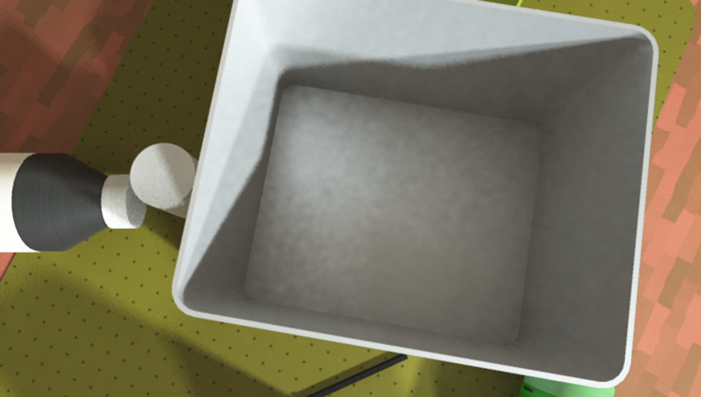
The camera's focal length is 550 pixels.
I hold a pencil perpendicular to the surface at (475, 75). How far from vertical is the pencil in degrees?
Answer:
90 deg
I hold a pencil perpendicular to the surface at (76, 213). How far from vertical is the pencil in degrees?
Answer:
39 deg
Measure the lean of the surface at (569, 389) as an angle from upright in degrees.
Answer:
71 deg
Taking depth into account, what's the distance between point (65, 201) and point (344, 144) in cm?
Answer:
15.8 centimeters
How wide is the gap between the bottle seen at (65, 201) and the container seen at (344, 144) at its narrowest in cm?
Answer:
5.9 centimeters
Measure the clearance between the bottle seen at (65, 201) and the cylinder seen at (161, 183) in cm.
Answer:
0.5 centimeters
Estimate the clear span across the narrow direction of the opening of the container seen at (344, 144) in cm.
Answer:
13.5 centimeters
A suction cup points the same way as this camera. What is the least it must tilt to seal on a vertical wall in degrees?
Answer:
81 deg
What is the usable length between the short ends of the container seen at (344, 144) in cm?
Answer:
16.3 centimeters
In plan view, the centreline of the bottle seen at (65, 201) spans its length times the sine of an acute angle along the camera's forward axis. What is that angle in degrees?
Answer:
1 deg
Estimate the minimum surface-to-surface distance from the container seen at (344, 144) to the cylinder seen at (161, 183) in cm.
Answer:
2.5 centimeters
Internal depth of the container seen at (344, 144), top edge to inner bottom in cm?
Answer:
12.7 centimeters
